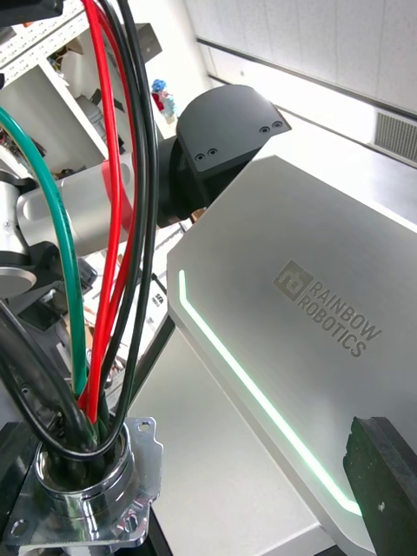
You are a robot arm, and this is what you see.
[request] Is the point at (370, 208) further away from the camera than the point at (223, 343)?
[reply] No
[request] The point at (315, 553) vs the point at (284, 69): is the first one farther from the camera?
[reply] No
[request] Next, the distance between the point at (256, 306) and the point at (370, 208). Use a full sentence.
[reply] The real-world distance between the point at (256, 306) and the point at (370, 208) is approximately 77 millimetres.
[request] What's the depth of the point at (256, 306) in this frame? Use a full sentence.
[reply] The point at (256, 306) appears at a camera distance of 192 millimetres.
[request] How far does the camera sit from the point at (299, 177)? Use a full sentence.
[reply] The distance from the camera to the point at (299, 177) is 202 millimetres.
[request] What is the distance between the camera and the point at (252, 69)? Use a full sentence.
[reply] The point at (252, 69) lies at roughly 2985 millimetres from the camera.
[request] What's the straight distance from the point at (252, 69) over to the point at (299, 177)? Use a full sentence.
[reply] From the point at (252, 69) to the point at (299, 177) it is 3318 millimetres.
